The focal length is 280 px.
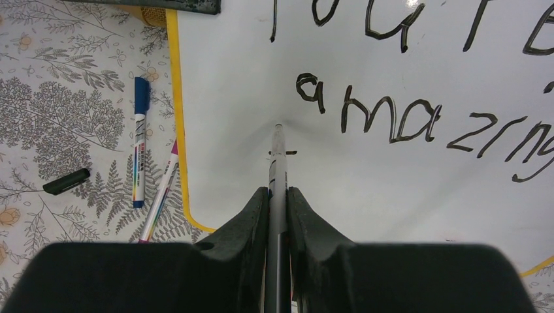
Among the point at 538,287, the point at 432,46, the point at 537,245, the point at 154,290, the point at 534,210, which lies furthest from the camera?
the point at 538,287

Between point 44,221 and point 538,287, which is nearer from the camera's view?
point 44,221

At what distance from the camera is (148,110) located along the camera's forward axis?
1.019ft

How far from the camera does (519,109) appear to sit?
0.168 m

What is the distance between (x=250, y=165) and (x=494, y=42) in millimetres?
164

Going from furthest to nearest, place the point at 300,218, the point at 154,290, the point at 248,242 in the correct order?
the point at 300,218, the point at 248,242, the point at 154,290

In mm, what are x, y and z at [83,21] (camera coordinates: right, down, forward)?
(-225, -160, 321)

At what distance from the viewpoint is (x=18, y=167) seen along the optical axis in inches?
11.55

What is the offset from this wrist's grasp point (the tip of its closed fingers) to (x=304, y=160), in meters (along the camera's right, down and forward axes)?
(0.018, -0.018, 0.057)

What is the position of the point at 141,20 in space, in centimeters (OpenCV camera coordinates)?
(-16.0, -16.1, 32.3)

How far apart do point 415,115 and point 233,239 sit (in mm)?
146

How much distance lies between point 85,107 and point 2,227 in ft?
0.475

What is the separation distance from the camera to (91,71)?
313mm

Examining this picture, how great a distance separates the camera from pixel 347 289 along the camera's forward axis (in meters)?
0.033

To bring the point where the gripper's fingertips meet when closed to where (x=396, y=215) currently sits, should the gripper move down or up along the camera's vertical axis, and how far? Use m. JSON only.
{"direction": "down", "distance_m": 0.029}

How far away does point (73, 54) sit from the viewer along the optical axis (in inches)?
12.39

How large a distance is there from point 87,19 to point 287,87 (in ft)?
0.975

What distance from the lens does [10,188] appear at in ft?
0.952

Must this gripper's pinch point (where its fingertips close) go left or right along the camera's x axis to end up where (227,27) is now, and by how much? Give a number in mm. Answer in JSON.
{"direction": "left", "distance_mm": 28}

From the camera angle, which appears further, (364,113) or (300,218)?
(364,113)

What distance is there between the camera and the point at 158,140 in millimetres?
307

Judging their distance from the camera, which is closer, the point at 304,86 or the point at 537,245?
the point at 304,86

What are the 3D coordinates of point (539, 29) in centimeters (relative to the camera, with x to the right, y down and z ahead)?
(13.1, -6.6, 14.1)

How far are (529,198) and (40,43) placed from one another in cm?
49.8

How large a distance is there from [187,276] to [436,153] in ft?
0.657

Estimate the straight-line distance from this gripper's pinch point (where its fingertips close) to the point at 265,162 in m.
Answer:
0.064

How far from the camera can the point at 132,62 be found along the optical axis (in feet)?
1.041
